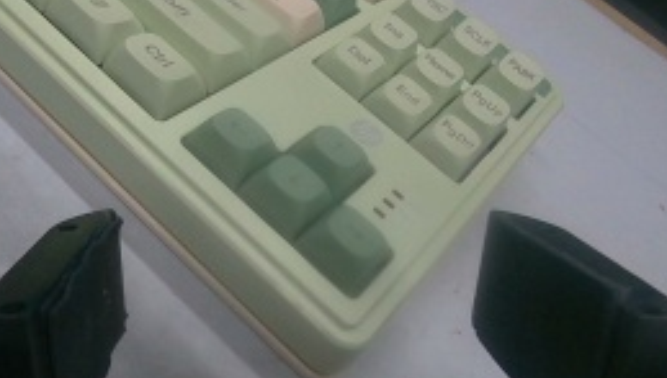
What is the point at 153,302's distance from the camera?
0.13 metres

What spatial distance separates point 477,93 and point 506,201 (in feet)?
0.17

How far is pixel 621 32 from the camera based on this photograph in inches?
15.60

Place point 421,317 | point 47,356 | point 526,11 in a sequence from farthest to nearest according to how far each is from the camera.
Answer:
point 526,11 > point 421,317 > point 47,356

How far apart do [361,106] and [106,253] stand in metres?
0.10

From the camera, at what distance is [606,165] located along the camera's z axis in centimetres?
27.2

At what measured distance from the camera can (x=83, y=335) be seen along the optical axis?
0.07 metres

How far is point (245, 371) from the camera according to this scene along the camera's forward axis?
0.13m

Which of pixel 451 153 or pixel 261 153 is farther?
pixel 451 153

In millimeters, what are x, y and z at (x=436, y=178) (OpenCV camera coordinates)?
(29, -3, 166)

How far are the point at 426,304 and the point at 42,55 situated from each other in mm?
127

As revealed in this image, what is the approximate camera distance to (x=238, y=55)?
157 millimetres

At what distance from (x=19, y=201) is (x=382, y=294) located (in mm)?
92

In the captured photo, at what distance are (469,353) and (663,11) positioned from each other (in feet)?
5.09

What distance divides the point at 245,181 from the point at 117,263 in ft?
0.16

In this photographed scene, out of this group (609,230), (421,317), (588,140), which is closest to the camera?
(421,317)

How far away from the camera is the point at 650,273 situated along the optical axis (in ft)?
0.76

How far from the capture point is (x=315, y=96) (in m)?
0.17

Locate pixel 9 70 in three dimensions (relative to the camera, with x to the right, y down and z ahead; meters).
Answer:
(-0.088, -0.033, 0.144)

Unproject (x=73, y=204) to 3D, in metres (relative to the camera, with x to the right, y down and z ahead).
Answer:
(-0.067, 0.004, 0.136)

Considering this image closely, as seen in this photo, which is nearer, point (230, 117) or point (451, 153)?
point (230, 117)

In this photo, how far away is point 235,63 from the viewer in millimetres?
157

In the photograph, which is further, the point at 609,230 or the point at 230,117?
the point at 609,230
